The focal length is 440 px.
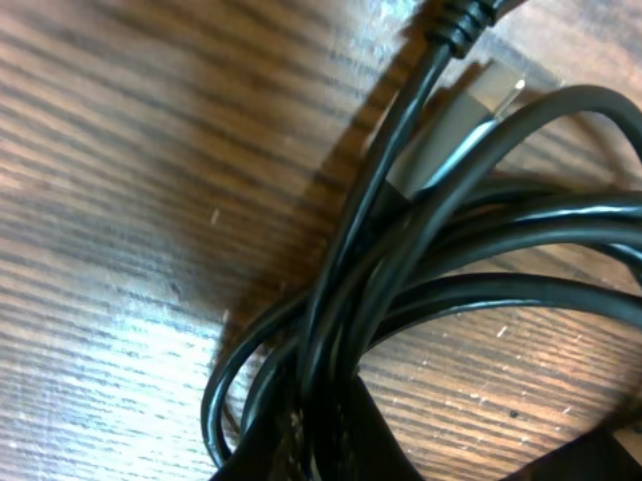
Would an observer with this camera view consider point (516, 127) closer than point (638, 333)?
Yes

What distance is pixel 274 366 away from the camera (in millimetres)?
95

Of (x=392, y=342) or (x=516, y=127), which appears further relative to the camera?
(x=392, y=342)

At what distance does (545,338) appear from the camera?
106mm

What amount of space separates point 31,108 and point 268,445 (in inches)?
2.73

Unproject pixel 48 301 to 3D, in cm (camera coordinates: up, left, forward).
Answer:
(-1.3, 5.7, 9.1)

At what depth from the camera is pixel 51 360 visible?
0.096m

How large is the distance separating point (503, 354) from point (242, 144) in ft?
0.261

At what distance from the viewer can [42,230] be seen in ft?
0.278

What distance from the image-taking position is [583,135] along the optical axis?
0.284 feet

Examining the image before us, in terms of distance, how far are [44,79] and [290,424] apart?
0.073 metres

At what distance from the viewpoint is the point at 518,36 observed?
0.257 ft

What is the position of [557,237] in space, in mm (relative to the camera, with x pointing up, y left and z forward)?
(1, -46, 83)

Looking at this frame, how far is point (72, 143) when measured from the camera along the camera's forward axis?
0.079 m

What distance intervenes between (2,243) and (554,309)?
0.121 meters

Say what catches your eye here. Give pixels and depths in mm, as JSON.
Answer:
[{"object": "silver-tipped plug", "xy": [452, 127], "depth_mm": 79}]

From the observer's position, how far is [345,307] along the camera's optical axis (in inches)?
3.35
